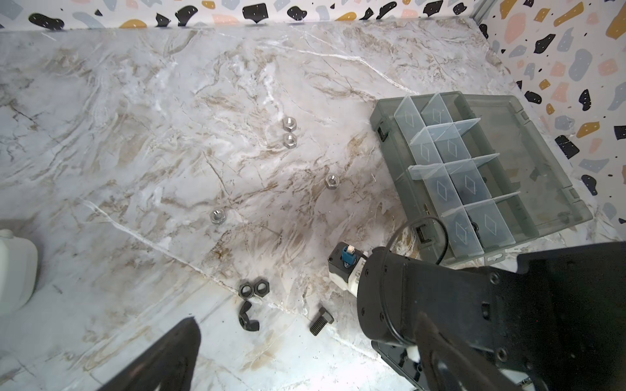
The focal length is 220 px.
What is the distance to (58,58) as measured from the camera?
39.7 centimetres

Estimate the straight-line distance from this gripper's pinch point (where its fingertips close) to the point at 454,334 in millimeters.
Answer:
83

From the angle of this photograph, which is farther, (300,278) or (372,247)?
(372,247)

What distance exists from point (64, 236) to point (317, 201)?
36.9 centimetres

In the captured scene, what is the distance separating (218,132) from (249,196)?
13.0cm

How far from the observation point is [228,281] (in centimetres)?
32.0

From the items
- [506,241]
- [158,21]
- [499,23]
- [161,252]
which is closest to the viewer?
[161,252]

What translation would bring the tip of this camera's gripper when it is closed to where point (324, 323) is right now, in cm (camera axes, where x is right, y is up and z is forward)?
(2.3, -10.2, 21.4)

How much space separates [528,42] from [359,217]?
27.18 inches

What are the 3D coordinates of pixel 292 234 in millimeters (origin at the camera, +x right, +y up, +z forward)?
(-26, -44, 356)

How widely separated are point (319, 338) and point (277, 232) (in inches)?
6.16

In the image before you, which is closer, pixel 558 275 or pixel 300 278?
pixel 558 275

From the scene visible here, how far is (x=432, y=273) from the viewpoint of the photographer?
125 mm

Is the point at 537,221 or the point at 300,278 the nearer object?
the point at 300,278

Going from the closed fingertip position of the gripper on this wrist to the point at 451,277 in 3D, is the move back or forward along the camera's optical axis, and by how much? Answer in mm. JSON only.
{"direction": "forward", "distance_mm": 33}

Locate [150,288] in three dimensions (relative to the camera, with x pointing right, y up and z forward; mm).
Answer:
(-219, -106, 303)

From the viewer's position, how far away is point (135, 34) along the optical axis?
17.30 inches

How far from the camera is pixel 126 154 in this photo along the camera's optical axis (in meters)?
0.36

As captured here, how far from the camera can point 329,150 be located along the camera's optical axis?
0.42 metres

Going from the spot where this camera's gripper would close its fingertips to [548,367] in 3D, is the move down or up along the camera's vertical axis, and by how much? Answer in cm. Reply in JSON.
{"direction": "down", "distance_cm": 3.2}

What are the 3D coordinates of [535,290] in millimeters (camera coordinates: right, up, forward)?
(139, -48, 135)

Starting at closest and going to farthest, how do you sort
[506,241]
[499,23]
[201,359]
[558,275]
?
[558,275] → [201,359] → [506,241] → [499,23]

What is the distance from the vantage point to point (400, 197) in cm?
39.9

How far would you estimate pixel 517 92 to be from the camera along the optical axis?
1.841 feet

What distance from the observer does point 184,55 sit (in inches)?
17.38

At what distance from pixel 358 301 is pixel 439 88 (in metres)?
0.55

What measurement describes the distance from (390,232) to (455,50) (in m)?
0.53
